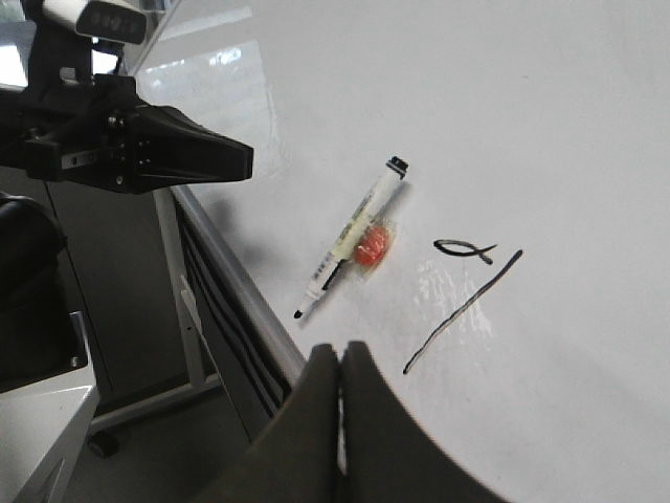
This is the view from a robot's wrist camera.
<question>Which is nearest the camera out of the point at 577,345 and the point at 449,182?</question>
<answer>the point at 577,345</answer>
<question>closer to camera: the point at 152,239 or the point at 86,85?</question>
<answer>the point at 86,85</answer>
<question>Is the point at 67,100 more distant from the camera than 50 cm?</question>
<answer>no</answer>
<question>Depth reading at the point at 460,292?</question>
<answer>30.8 cm</answer>
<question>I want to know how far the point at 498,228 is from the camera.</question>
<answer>30.6 cm</answer>
